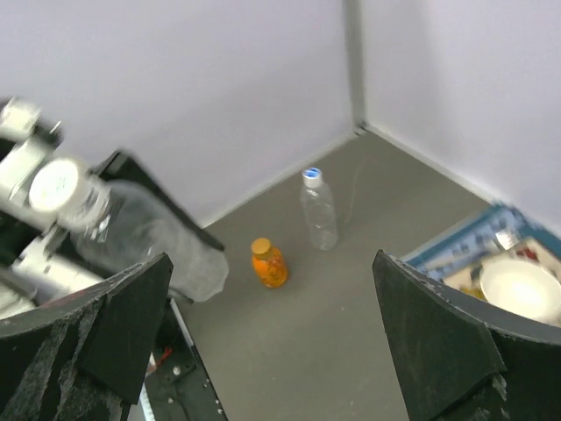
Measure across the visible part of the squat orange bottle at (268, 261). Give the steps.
Real size ~ 6.3 cm
Edges: (253, 267), (282, 257)
Size in the image = sqrt((282 - 253)**2 + (267 - 257)**2) = 31 px
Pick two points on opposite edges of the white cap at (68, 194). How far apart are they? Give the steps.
Real size ~ 2.8 cm
Edges: (57, 215), (83, 170)
Size in the image = sqrt((83 - 57)**2 + (215 - 170)**2) = 52 px
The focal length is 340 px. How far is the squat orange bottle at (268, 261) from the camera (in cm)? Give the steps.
Depth = focal length * real size / size in the image = 340 * 6.3 / 31 = 69.1 cm
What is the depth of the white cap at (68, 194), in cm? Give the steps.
Depth = focal length * real size / size in the image = 340 * 2.8 / 52 = 18.3 cm
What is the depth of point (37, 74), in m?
0.611
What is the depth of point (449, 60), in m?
0.712
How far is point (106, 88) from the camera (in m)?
0.680
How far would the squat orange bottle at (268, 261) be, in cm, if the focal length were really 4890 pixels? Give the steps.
Depth = focal length * real size / size in the image = 4890 * 6.3 / 31 = 993.8 cm
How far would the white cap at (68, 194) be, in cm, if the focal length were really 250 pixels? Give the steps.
Depth = focal length * real size / size in the image = 250 * 2.8 / 52 = 13.5 cm
